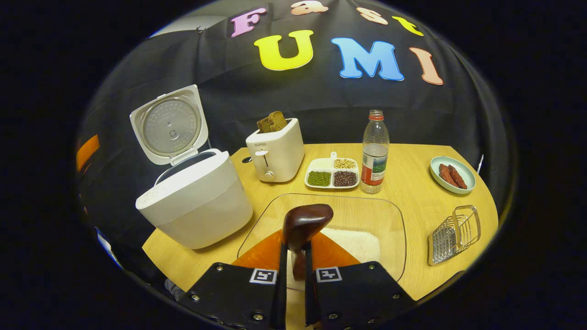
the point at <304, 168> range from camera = 53 cm
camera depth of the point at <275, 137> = 38 cm
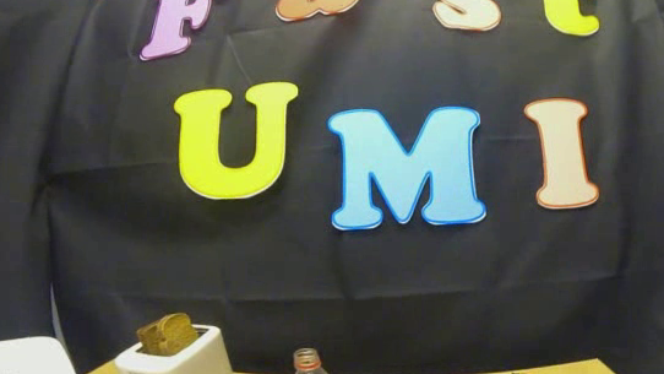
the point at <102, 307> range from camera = 99 cm
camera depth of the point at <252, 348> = 91 cm
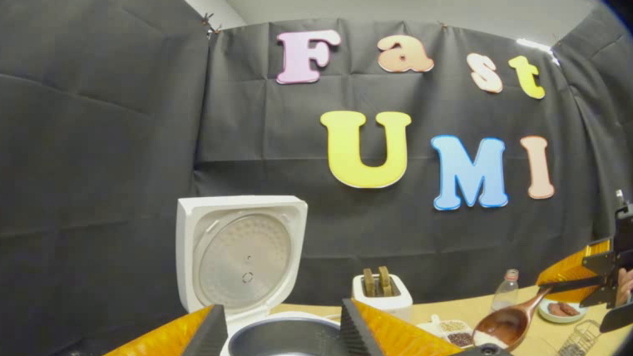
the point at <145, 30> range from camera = 73 cm
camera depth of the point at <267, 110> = 108 cm
